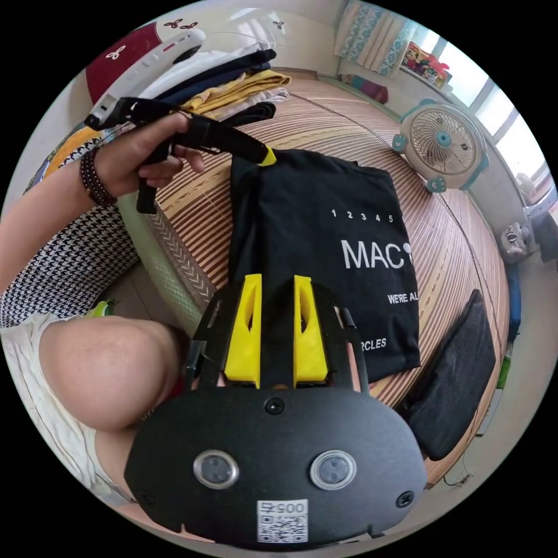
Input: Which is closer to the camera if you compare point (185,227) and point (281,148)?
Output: point (185,227)
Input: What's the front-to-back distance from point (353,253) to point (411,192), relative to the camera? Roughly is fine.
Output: 10 cm
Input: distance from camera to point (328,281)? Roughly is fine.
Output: 22 cm
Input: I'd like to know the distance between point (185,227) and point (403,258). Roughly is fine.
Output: 39 cm
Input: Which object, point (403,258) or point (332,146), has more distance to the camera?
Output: point (332,146)
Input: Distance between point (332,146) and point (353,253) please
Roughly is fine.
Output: 32 cm
